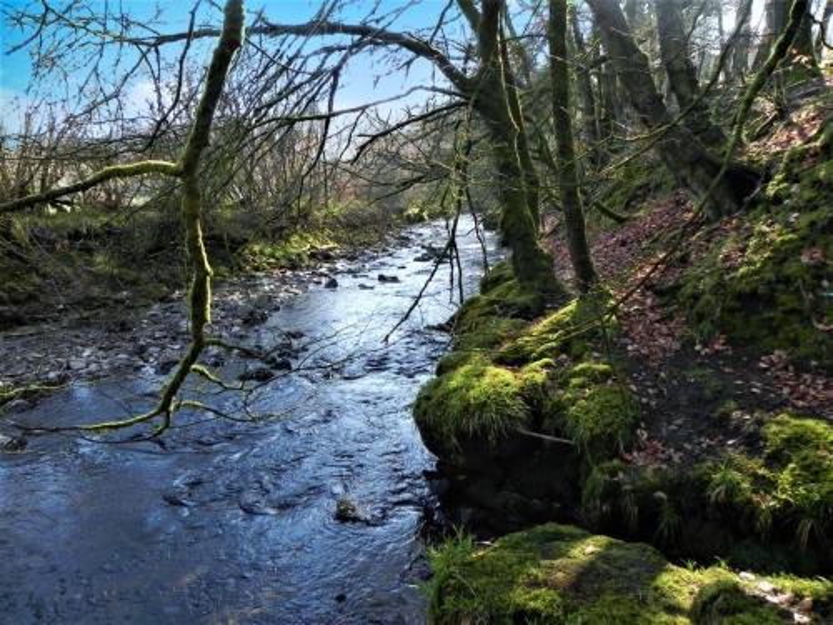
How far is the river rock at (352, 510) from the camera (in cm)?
626.6
